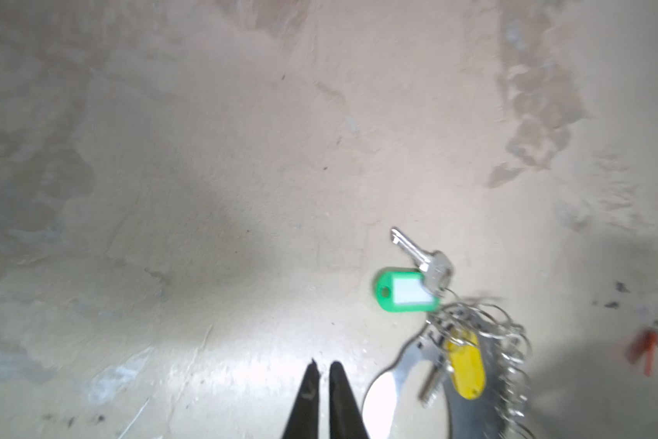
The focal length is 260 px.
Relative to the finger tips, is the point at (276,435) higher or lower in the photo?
Lower.

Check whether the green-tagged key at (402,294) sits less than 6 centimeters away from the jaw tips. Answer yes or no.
No.

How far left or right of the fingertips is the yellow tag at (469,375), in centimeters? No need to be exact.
10 centimeters to the right.

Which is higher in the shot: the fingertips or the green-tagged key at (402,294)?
The green-tagged key at (402,294).

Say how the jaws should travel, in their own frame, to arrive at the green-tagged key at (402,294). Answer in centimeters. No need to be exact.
5 centimeters to the right; 2 centimeters down; 6 centimeters forward.

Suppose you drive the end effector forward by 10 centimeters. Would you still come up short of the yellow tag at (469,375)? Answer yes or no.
No.

